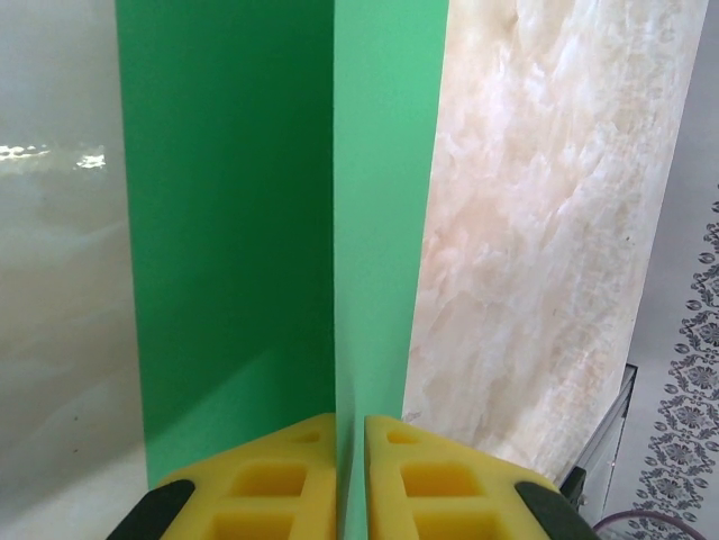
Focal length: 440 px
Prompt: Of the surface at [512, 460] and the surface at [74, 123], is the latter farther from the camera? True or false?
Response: False

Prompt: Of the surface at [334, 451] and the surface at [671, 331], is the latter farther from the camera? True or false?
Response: True

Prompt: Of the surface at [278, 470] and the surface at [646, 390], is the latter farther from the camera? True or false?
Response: True

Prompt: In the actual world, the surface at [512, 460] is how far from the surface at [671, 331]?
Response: The real-world distance between the surface at [512, 460] and the surface at [671, 331] is approximately 374 mm.

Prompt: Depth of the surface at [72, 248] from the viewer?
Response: The distance between the lens and the surface at [72, 248] is 75 mm.

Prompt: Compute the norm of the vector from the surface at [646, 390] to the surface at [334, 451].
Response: The 3D distance between the surface at [646, 390] and the surface at [334, 451] comes to 636 mm.

